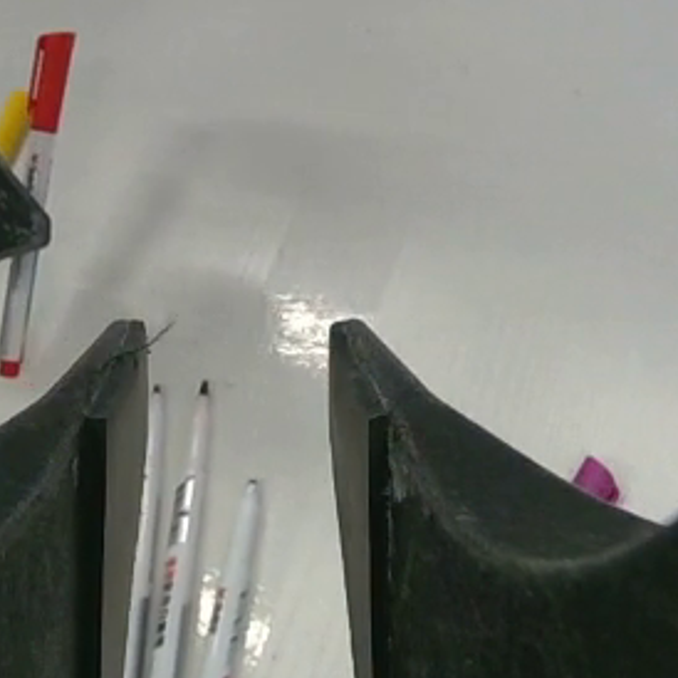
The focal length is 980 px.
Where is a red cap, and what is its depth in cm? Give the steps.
Pixel: (55, 50)
Edges: (40, 129), (58, 34)
Apparent size = √((58 − 40)² + (129 − 34)²) = 97 px
True size ≈ 3.8 cm
Depth = focal length × true size / apparent size = 980 × 3.8 / 97 = 38.4 cm
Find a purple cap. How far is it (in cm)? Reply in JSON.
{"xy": [592, 466], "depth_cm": 31.3}
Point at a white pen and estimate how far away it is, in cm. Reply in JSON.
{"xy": [181, 582], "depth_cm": 33.5}
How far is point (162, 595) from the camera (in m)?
0.34
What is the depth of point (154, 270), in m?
0.41
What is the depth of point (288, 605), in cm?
32.8
